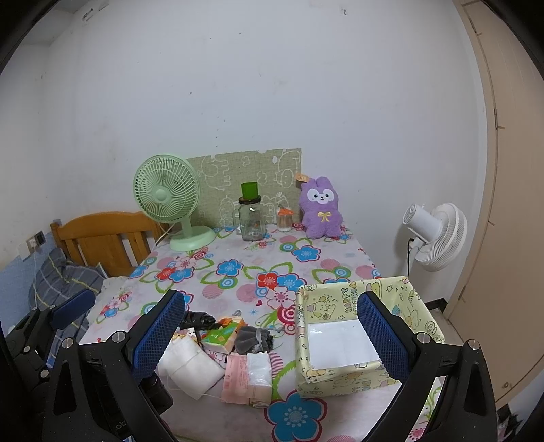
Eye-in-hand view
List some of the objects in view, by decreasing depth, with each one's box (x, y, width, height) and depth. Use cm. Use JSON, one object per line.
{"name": "wooden headboard", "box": [51, 212, 111, 65], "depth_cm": 81.3}
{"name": "small orange lidded jar", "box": [276, 207, 18, 25], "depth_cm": 70.5}
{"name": "purple plush toy", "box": [299, 177, 44, 62], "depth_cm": 66.8}
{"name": "glass jar", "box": [233, 196, 33, 45], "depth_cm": 65.7}
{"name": "white electric fan", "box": [403, 203, 64, 68], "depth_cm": 59.1}
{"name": "green desk fan", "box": [133, 155, 83, 97], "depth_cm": 52.5}
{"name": "yellow fabric storage box", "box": [296, 276, 148, 121], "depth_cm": 32.3}
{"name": "white tissue pack", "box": [157, 337, 68, 63], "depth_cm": 24.6}
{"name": "pink tissue pack", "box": [221, 353, 51, 55], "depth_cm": 24.0}

